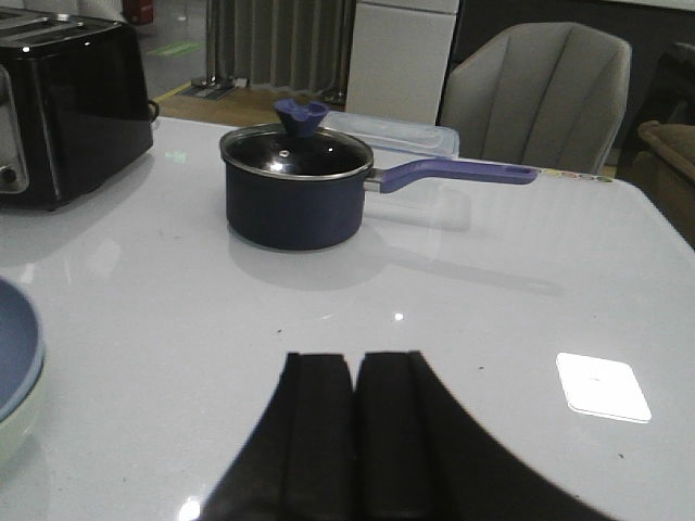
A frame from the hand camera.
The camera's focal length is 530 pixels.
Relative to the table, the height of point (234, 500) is 0.230 m.
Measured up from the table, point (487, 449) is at 0.231 m.
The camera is 0.294 m above the table.
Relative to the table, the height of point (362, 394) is 0.224 m.
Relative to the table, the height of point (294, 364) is 0.223 m.
